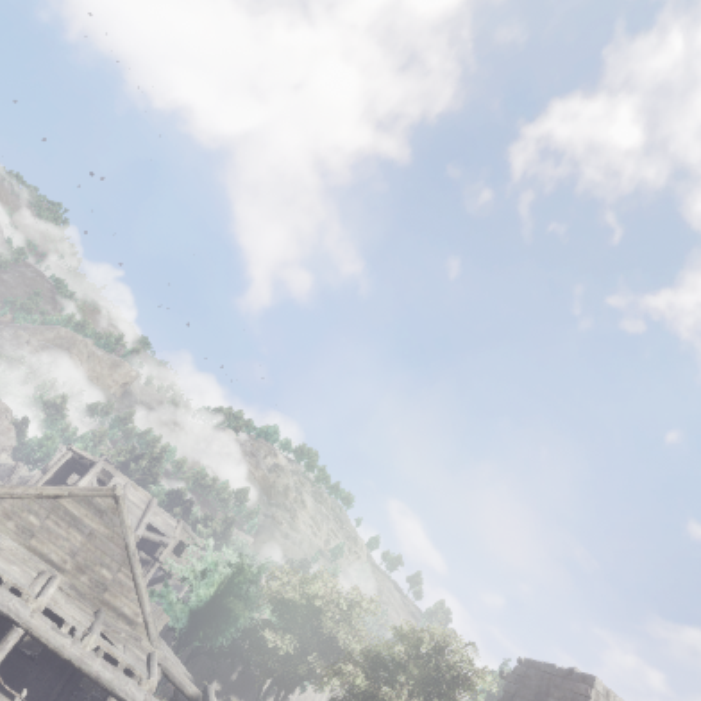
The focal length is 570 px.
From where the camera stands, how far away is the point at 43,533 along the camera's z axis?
19386 millimetres

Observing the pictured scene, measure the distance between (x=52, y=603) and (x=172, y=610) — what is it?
13222 millimetres

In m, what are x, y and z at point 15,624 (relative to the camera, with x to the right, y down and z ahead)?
(-9.37, 7.57, 16.38)

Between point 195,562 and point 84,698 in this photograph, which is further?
point 195,562

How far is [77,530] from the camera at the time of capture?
19.8 meters

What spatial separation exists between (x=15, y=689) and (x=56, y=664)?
117cm

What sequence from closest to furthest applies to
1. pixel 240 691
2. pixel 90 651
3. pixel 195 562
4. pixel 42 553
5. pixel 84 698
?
pixel 90 651
pixel 42 553
pixel 84 698
pixel 195 562
pixel 240 691

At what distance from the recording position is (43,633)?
16.7 meters

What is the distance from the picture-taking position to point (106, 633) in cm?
1846

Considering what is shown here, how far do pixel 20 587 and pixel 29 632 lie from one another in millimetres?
1227

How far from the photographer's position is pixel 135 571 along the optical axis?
20107 millimetres

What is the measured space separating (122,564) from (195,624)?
41.3 ft

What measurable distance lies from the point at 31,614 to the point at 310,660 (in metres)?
16.1

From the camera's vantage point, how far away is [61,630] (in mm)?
17057

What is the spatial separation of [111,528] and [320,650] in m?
16.2

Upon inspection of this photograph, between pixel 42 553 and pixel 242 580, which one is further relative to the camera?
pixel 242 580

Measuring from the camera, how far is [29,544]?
1917 centimetres

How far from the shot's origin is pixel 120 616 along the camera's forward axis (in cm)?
1969

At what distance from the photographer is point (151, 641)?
1982 centimetres

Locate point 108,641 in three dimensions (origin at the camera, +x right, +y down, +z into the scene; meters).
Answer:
(-7.44, 8.80, 18.08)

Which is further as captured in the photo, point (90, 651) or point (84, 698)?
point (84, 698)

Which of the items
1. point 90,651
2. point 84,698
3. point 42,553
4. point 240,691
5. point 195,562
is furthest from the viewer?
point 240,691

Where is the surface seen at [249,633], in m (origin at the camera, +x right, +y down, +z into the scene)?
(-5.32, 14.57, 30.85)
